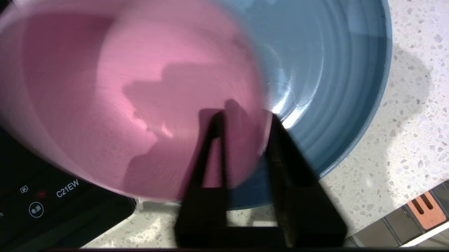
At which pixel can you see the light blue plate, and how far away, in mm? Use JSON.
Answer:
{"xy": [333, 69], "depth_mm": 159}

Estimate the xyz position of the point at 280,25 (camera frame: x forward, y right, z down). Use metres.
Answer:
(0.165, 0.042, -0.075)

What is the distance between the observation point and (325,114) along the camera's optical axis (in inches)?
6.31

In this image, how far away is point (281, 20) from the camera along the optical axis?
16.5cm

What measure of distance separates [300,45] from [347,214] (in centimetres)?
13.0

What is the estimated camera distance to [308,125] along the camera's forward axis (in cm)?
16.3

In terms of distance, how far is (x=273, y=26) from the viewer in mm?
166

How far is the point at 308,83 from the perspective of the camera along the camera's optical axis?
0.165m

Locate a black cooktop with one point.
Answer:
(52,202)

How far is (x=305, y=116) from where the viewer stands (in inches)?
6.47

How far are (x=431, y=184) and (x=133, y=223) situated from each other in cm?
22.6

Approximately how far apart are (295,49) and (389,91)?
3.02 inches

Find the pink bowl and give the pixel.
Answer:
[105, 87]

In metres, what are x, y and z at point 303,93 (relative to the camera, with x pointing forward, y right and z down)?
(0.165, 0.058, -0.025)

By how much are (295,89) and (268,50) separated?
0.035 meters

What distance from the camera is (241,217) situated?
175 mm

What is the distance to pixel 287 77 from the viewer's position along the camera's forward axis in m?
0.167
